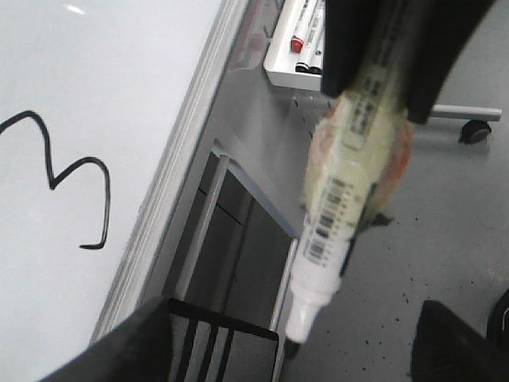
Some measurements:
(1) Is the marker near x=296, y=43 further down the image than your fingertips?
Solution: No
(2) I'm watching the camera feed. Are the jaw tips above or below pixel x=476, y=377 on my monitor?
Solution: Above
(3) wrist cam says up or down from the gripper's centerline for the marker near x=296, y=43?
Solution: Up
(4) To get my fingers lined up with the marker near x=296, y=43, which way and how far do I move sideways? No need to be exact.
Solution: Right by 1cm
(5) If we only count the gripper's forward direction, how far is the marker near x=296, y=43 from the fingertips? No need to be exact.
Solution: 42cm
